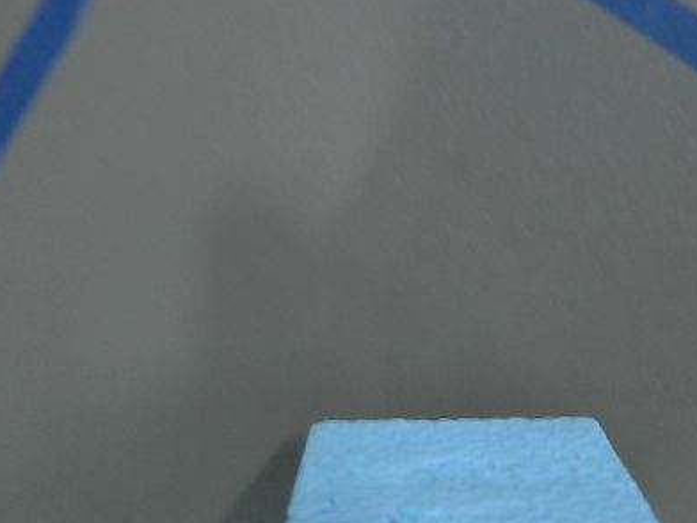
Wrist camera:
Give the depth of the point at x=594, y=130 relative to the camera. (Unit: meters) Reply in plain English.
The camera sees the point at x=594, y=130 at a depth of 0.179 m.

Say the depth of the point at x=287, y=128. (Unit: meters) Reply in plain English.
The range from the camera to the point at x=287, y=128 is 0.184 m.

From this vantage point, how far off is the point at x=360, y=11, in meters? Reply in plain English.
Along the camera's viewing axis, the point at x=360, y=11 is 0.179 m out.

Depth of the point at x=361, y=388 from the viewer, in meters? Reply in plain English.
The camera sees the point at x=361, y=388 at a depth of 0.191 m.

